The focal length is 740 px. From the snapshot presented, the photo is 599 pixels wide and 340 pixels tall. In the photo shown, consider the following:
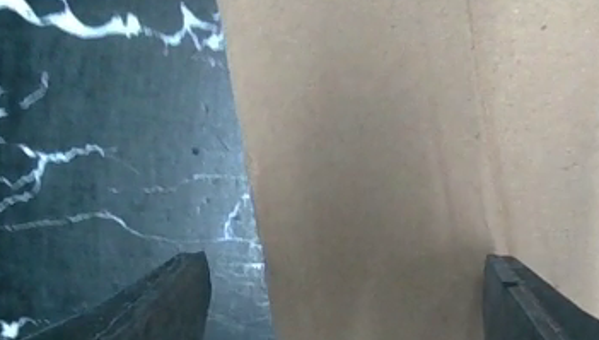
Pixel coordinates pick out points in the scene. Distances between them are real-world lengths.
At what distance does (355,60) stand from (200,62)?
0.301 ft

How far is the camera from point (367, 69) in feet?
0.495

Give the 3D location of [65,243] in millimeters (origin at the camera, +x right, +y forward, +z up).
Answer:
(-74, 246, -24)

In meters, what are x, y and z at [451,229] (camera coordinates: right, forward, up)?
(0.032, 0.151, -0.012)

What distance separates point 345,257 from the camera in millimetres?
153

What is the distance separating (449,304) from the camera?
0.152 m

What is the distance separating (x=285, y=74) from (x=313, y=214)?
29mm

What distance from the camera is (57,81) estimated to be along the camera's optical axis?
0.797ft

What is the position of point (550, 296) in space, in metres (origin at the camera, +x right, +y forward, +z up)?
(0.039, 0.111, -0.020)

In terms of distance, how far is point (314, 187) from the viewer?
0.502 feet

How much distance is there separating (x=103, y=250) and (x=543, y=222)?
0.483 ft

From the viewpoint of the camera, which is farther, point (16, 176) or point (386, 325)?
point (16, 176)

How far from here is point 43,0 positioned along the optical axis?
0.794 ft

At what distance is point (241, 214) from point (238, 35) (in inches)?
3.49

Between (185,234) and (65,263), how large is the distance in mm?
42

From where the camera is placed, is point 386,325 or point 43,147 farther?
point 43,147

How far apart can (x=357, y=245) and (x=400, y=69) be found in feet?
0.122

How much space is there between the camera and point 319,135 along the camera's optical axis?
0.153 m

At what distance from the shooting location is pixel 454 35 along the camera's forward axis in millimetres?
149

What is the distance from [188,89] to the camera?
0.234m

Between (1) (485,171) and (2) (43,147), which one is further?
(2) (43,147)
